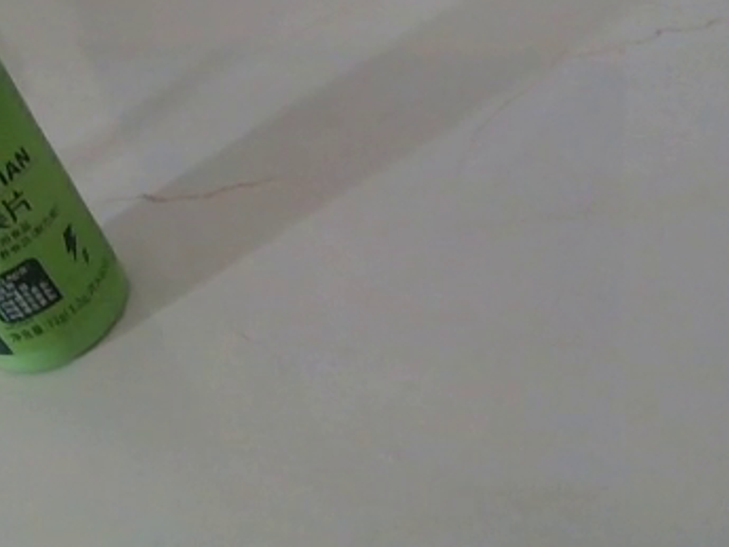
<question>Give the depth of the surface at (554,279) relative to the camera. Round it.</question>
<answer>roughly 9 inches</answer>
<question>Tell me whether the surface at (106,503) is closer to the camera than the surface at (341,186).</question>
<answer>yes</answer>
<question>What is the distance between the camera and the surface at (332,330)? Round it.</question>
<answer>roughly 9 inches</answer>
